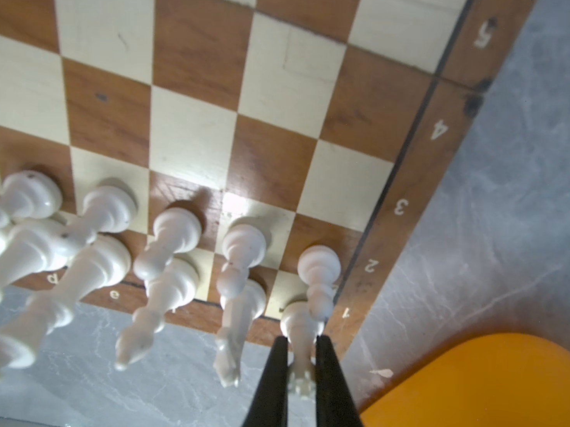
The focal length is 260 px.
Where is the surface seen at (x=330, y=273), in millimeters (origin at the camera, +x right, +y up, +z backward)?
(17, -20, -95)

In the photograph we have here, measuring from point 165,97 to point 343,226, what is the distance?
6.9 cm

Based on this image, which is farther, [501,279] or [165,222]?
[501,279]

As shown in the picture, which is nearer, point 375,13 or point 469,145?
point 375,13

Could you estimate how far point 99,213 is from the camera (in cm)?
8.7

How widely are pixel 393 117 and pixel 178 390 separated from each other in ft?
0.64

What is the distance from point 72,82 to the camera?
0.08 meters

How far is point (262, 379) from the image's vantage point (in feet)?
0.25

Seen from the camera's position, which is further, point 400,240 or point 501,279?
point 501,279

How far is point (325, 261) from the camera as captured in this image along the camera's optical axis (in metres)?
0.10

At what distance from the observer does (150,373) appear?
0.17 meters

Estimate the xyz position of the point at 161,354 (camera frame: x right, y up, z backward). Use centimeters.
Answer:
(-7.1, -7.7, -16.2)

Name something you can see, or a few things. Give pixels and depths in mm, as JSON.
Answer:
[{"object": "white rook", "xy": [303, 325], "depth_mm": 105}, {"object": "empty yellow tray", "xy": [521, 386], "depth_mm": 102}]

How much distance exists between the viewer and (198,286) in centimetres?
11.3

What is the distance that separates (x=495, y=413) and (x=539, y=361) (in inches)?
1.25

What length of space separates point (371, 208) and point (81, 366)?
0.20 m

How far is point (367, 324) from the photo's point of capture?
136mm

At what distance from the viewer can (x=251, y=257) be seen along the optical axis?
91mm
